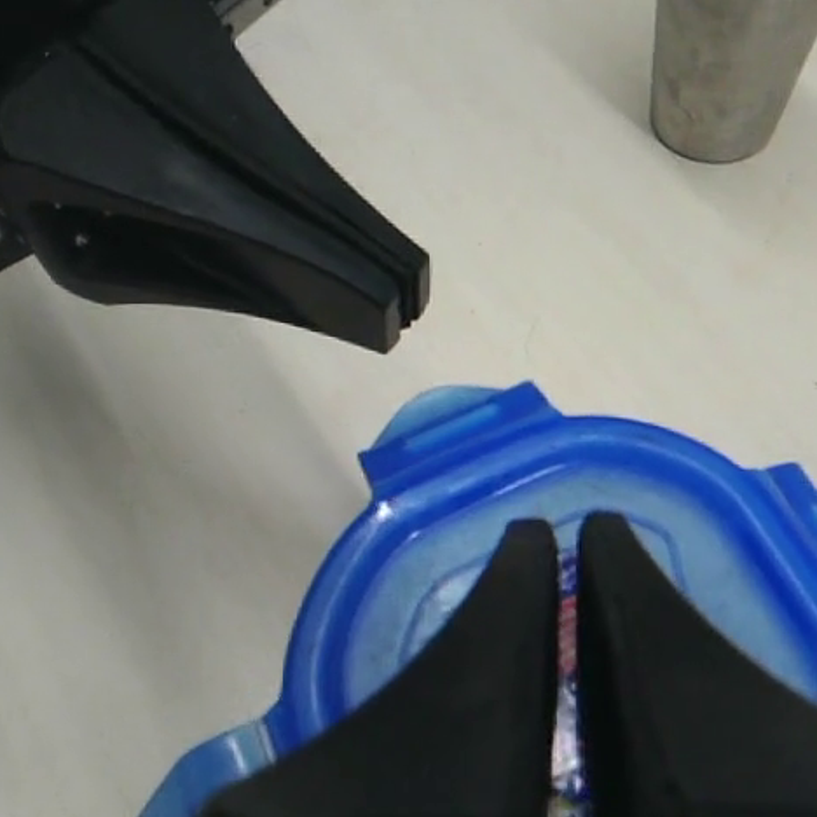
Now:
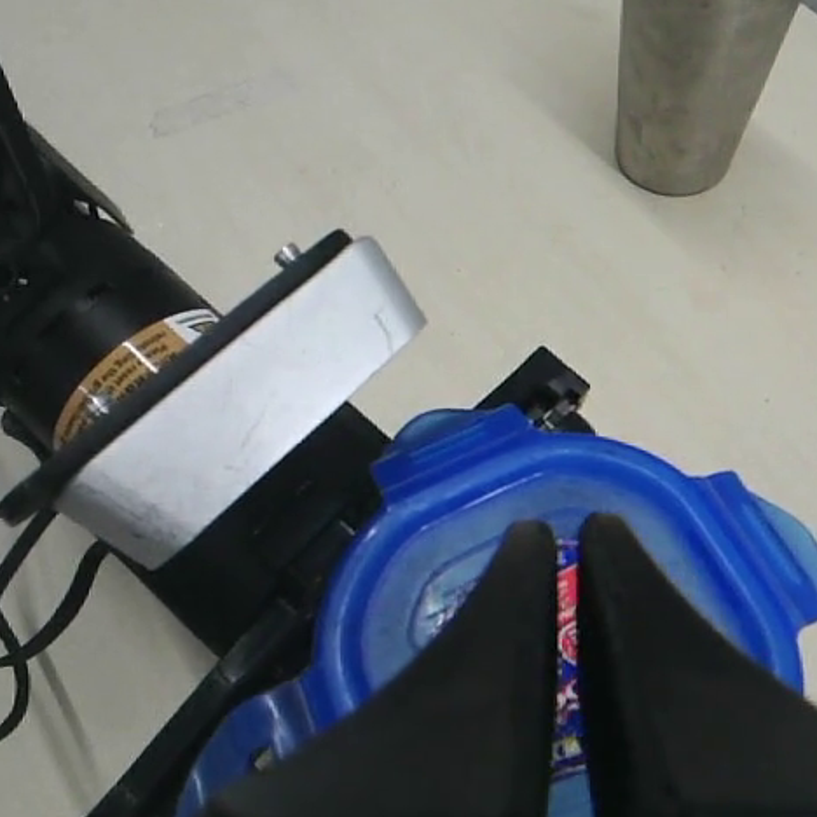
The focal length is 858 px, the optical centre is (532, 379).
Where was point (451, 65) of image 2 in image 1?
[473, 26]
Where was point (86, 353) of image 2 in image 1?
moved
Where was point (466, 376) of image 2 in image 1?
[487, 358]
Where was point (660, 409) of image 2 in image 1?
[699, 393]
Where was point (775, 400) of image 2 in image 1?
out of view
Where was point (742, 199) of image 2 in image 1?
[788, 166]
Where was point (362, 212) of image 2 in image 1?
[377, 181]
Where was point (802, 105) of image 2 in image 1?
out of view
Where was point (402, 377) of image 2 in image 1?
[418, 358]
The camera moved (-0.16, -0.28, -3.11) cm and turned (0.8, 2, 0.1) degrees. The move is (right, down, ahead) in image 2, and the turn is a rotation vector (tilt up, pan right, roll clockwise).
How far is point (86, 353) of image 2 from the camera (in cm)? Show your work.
Match in image 1: it moved, so can't triangulate
Estimated depth ≈ 19.7 cm
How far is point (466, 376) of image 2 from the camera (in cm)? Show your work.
Match in image 1: (487, 358)
Lens distortion: small
Without the rotation = (487, 358) rotated by (-0.8, -2, -0.1) degrees = (457, 370)
Shift in x = 457 - 466 = -9 px, too small to triangulate
Estimated depth ≈ 39.5 cm
